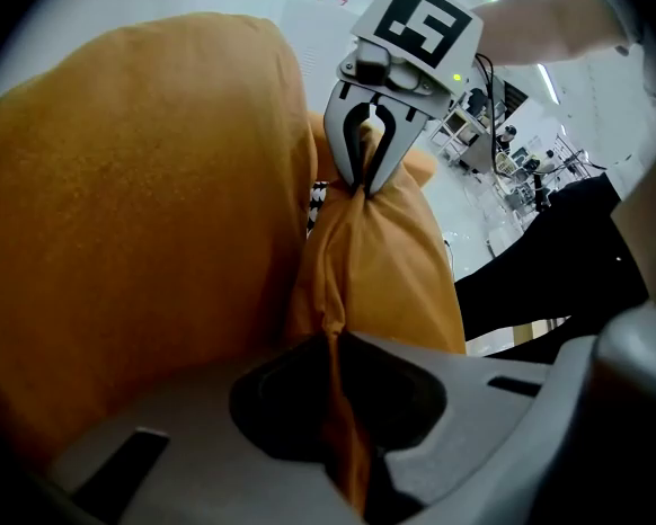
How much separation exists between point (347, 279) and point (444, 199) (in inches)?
75.53

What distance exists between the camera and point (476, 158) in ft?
5.587

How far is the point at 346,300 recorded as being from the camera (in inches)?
4.93

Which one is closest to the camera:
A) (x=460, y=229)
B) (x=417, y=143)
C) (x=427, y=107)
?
(x=427, y=107)

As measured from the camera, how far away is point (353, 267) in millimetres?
132

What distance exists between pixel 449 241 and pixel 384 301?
1.477 meters

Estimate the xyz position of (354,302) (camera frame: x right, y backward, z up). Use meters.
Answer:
(0.020, -0.125, -0.030)

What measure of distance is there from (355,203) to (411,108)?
0.340 feet

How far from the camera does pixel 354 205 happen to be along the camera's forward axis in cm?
15.2

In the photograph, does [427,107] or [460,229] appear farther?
[460,229]

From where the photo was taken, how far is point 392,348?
0.078 m

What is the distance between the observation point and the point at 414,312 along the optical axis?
13.0cm

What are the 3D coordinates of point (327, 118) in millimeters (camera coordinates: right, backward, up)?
(-2, -124, 131)

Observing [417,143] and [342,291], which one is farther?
[417,143]

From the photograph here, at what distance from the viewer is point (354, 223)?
0.469ft

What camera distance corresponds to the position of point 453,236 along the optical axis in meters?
1.278

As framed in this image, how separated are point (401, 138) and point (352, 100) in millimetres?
56

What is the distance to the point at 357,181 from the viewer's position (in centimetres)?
16.4

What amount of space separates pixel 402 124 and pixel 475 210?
98.23 inches

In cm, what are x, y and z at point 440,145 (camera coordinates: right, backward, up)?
(198.3, -223.3, 203.9)

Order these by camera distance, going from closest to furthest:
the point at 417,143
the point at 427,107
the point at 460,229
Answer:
the point at 427,107, the point at 460,229, the point at 417,143
